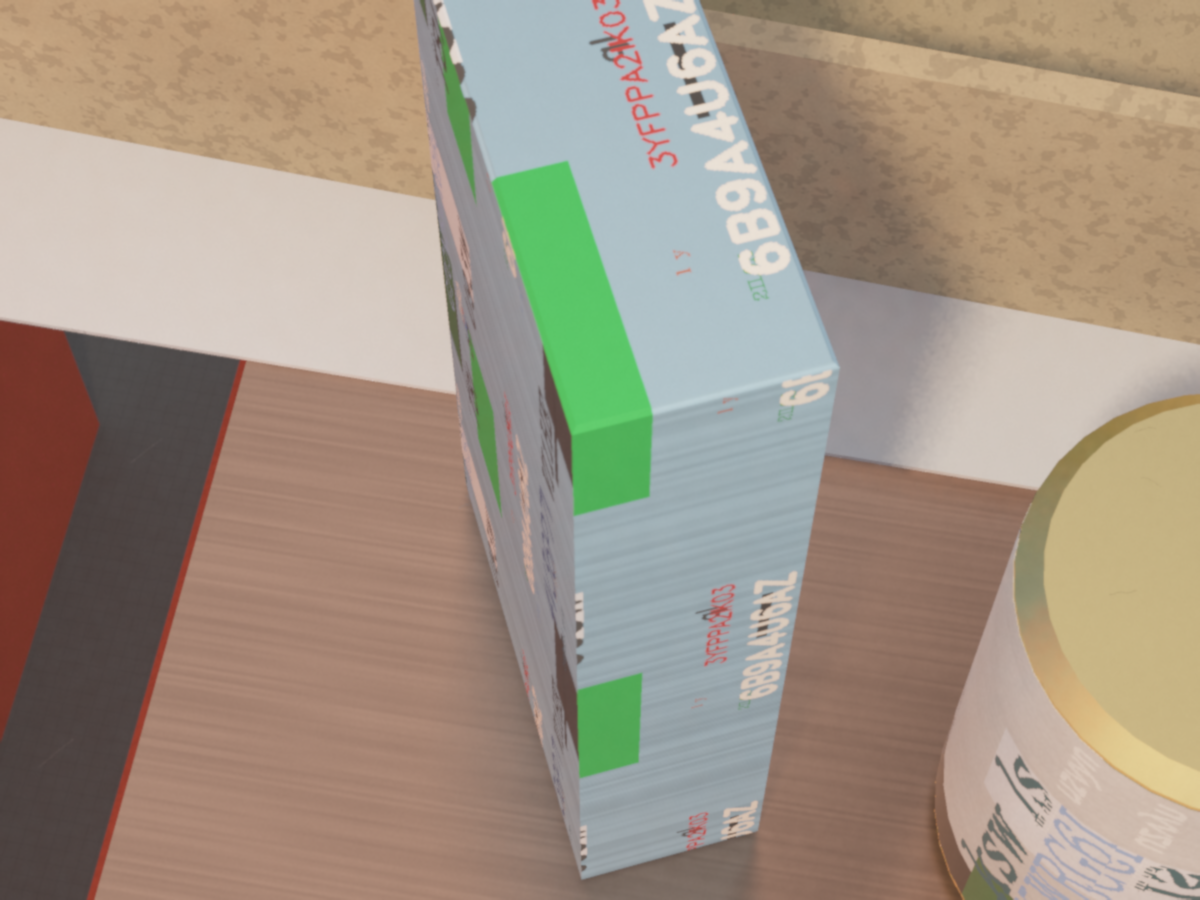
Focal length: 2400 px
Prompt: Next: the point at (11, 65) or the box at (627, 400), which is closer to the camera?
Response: box at (627, 400)

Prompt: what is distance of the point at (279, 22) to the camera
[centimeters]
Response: 49.3

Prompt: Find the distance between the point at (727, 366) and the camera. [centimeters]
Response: 30.9

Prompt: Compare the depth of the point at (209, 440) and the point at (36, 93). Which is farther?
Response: point at (209, 440)

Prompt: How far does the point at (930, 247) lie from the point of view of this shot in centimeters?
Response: 51.2

